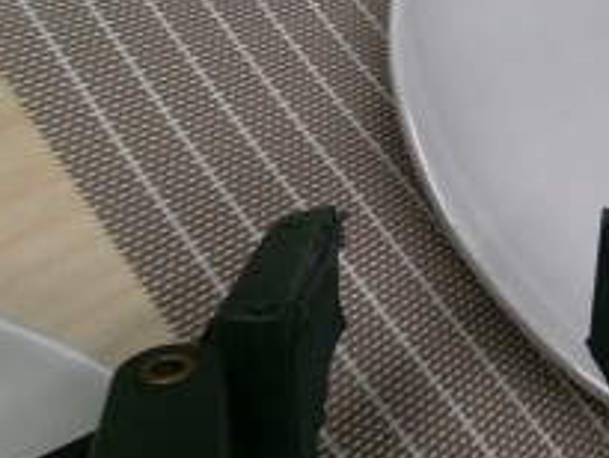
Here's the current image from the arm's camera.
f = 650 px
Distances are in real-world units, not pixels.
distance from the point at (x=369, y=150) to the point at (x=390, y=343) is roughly 5.0 centimeters
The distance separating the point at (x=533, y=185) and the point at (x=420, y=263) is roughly 4.1 centimeters.
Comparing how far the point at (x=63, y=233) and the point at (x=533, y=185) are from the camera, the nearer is the point at (x=63, y=233).
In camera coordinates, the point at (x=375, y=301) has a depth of 14.3 centimeters.
